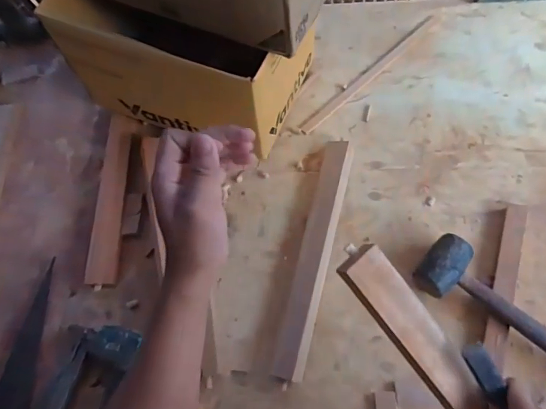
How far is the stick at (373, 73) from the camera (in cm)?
84.9
